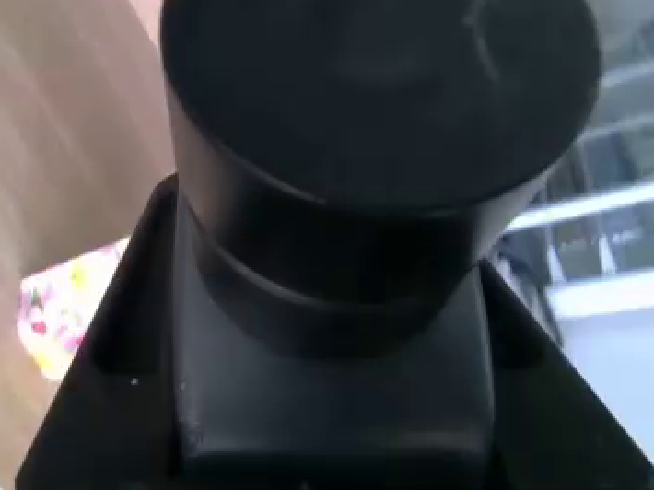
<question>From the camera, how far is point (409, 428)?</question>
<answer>Roughly 71 mm</answer>
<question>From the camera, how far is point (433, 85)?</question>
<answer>Roughly 49 mm</answer>
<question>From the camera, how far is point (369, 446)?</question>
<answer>Roughly 70 mm</answer>
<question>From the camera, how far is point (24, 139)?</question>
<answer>Roughly 503 mm</answer>
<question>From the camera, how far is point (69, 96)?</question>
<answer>Roughly 560 mm</answer>
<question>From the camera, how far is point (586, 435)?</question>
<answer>Roughly 80 mm</answer>
